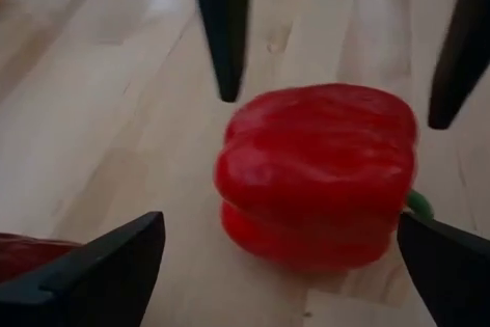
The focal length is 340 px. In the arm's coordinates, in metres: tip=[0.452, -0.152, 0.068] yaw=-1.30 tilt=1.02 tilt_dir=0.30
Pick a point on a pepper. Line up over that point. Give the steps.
Pepper: pixel (316, 179)
Spot straight below the gripper: (283, 294)
Gap right in the picture ≈ 0.011 m
Gap up in the picture ≈ 0.018 m
Picture right, in the arm's axes = (cos(yaw), sin(yaw)) = (cos(-1.30), sin(-1.30)) = (0.267, -0.964)
Picture up, in the arm's axes = (-sin(yaw), cos(yaw)) = (0.964, 0.267)
Move = gap right * picture right + gap up * picture up = 0.011 * (0.267, -0.964) + 0.018 * (0.964, 0.267) = (0.020, -0.006) m
Goal = tip + move = (0.452, -0.152) + (0.020, -0.006) = (0.472, -0.158) m
Length of the move = sqrt(0.020^2 + (-0.006)^2) = 0.021 m
Already lined up (within 0.02 m)? 0.021 >= 0.02, so no
